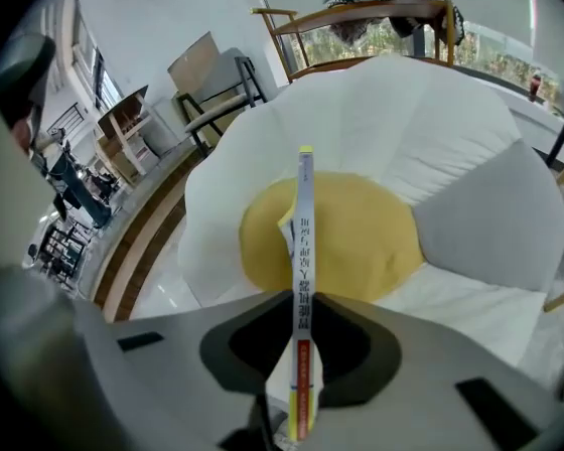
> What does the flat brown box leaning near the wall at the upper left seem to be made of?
Cardboard
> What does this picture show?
A gripper holds a thin book upright in front of a large white and yellow flower-shaped cushion, in a room with chairs and windows.
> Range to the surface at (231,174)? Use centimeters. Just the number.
42.0
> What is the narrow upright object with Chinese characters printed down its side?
It looks like a book seen from its spine.
